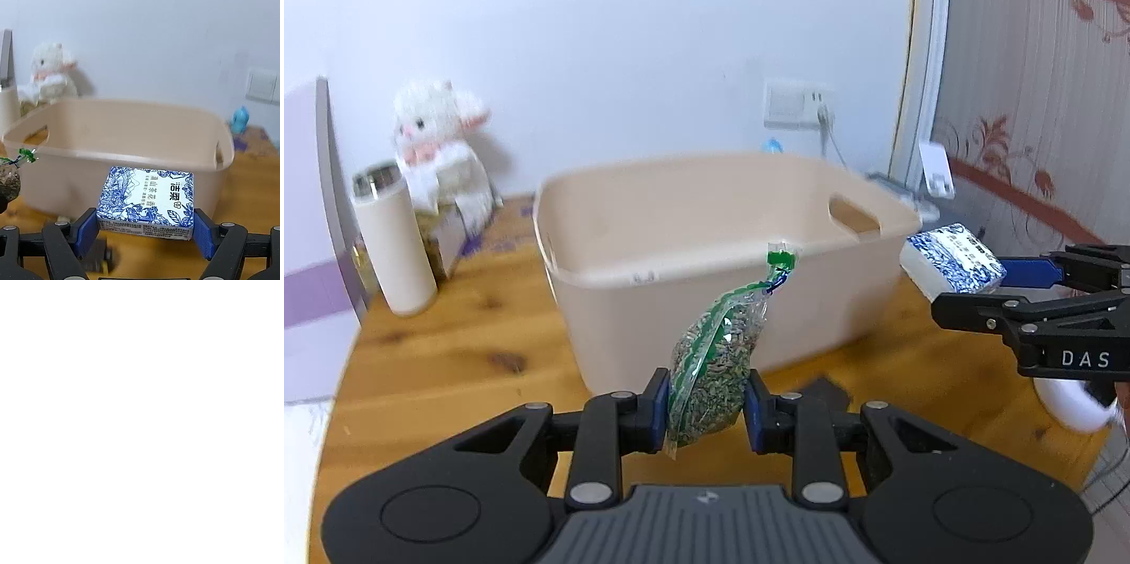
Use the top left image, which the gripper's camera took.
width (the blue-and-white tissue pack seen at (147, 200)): 5.5 centimetres
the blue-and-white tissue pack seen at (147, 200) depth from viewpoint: 13.7 centimetres
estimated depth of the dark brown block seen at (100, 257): 23.4 centimetres
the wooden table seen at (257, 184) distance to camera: 41.5 centimetres
